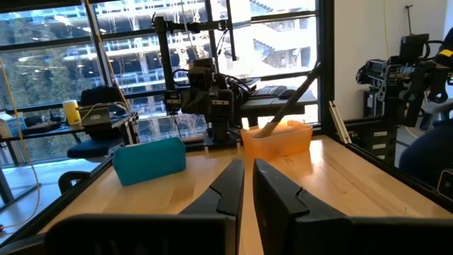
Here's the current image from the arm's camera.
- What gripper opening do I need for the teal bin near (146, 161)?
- 97 mm
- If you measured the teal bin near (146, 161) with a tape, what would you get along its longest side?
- 179 mm
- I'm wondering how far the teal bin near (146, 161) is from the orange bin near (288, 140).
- 388 mm
